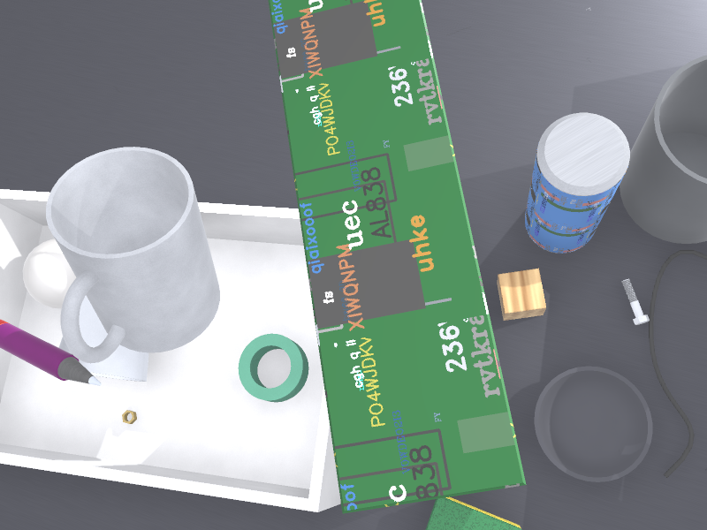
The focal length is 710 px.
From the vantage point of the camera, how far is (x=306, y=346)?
0.549 metres

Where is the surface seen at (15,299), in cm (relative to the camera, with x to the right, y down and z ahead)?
(-28.2, 2.8, 59.0)

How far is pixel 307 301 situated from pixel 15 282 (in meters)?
0.248

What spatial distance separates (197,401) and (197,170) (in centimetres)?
19.6

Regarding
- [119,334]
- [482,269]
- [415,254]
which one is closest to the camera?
[415,254]

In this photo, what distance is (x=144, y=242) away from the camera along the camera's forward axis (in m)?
0.520

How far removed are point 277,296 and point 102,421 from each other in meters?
0.171

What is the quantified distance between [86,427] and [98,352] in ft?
0.494

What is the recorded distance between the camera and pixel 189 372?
56.1cm

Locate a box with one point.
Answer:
(390,258)

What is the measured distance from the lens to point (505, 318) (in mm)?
522

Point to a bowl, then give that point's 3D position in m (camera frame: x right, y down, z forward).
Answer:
(593, 424), at (0.169, 0.112, 0.498)

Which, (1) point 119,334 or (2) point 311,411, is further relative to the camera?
(2) point 311,411

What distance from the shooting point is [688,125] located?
1.733ft

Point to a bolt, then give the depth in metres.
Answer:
(634, 304), 0.511 metres

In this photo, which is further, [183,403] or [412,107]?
[183,403]

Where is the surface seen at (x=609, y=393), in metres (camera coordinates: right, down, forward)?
(0.181, 0.091, 0.500)

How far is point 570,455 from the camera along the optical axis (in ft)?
1.620

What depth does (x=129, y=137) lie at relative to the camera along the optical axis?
629 mm

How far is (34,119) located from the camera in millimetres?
652

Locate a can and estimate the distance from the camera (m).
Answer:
(574, 180), 0.412 m
